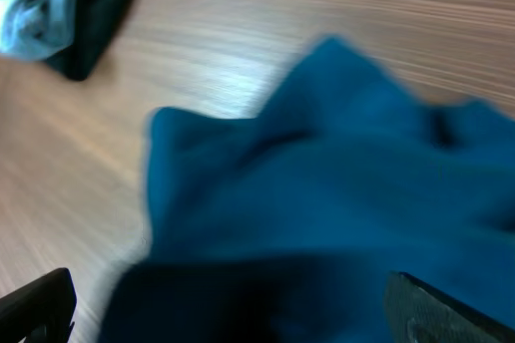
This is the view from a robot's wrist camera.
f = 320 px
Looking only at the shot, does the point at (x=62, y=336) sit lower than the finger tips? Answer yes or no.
yes
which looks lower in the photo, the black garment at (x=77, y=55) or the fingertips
the fingertips
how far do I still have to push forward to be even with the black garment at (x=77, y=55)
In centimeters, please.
30.7 centimeters
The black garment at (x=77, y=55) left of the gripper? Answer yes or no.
yes
